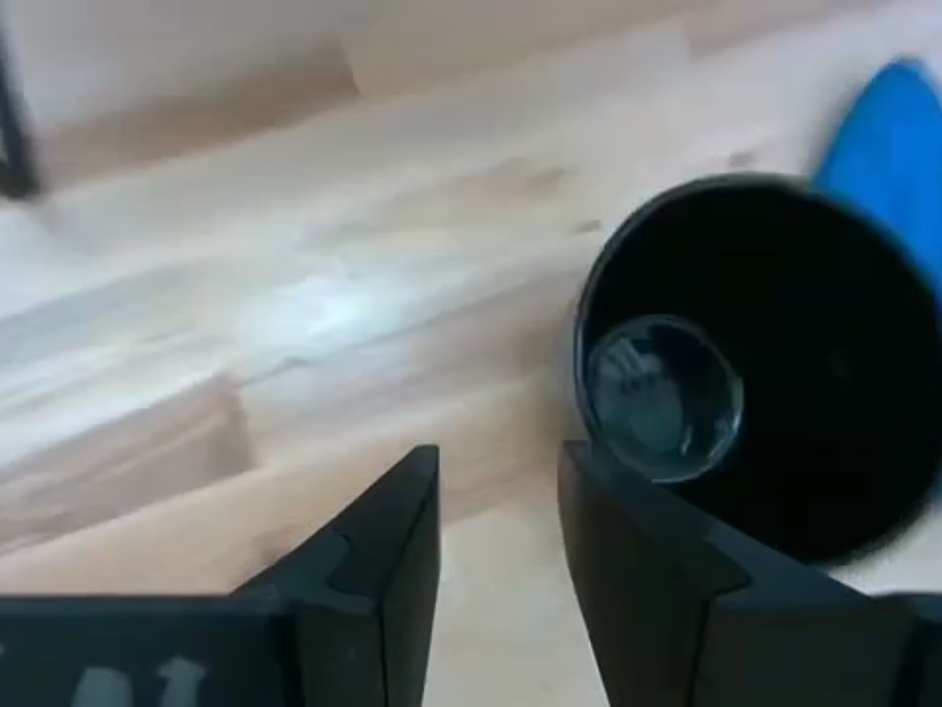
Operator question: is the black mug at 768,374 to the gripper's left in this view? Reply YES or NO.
NO
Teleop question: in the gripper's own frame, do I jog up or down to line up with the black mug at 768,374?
In the gripper frame, the vertical direction toward the black mug at 768,374 is down.
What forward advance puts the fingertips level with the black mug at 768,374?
Along the tool axis, the black mug at 768,374 sits beyond the tool tip by 118 millimeters.
